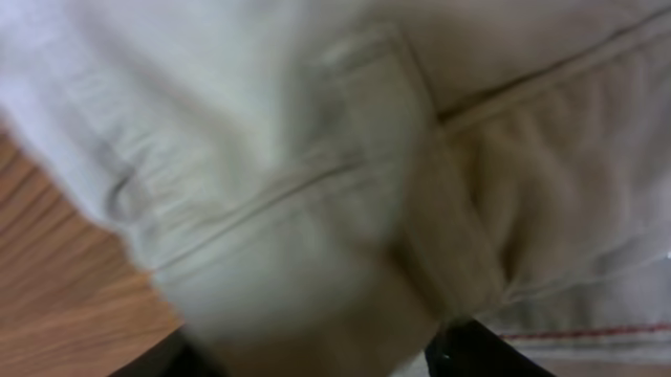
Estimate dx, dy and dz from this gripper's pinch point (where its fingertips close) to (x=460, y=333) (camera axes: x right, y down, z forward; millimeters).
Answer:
(26, -5, -26)

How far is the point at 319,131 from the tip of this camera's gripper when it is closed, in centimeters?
5.7

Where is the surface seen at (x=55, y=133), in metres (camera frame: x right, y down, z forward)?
(-0.118, -0.023, 0.143)

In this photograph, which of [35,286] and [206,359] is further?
[35,286]

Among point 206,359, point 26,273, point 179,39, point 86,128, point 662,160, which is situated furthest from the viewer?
point 26,273

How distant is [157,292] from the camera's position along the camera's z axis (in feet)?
0.50

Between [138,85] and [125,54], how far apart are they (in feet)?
0.04

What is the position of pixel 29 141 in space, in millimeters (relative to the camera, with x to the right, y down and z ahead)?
(-132, -20, 147)

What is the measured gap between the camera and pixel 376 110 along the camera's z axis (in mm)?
108

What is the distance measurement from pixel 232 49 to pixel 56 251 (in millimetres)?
136

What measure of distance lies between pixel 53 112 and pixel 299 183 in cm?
11.1

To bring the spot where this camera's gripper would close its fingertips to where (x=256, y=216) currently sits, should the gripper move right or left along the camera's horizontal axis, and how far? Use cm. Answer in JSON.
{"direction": "left", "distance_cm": 2.7}

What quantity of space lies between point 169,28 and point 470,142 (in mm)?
108

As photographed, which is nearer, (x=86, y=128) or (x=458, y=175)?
(x=458, y=175)

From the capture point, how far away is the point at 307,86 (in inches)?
4.37

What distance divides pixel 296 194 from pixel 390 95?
4.5 cm

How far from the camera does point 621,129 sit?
0.298ft

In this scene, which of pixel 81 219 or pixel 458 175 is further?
pixel 81 219

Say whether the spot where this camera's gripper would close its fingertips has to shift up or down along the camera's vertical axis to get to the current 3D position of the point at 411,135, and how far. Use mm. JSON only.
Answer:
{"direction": "up", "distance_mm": 51}

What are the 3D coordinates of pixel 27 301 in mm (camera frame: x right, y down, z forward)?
(-163, 61, 180)

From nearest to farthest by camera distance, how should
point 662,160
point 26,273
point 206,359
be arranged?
point 206,359 → point 662,160 → point 26,273

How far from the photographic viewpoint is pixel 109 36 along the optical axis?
124 millimetres

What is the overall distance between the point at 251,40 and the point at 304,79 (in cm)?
2.2

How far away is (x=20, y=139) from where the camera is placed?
0.485ft

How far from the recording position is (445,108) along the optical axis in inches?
4.11

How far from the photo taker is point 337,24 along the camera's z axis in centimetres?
10.3

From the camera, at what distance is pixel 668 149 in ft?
0.29
